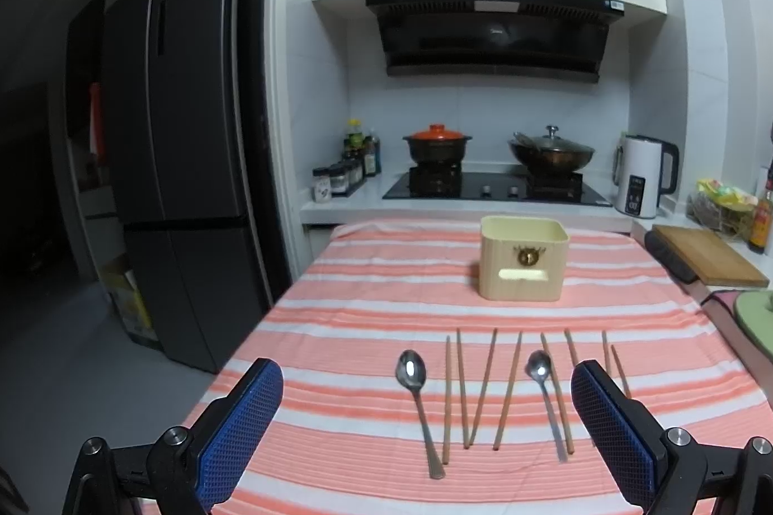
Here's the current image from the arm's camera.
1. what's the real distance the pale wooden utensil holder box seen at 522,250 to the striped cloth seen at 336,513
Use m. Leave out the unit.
0.489
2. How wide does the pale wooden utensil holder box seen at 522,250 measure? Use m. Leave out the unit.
0.157
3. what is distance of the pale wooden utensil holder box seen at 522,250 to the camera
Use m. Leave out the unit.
0.584
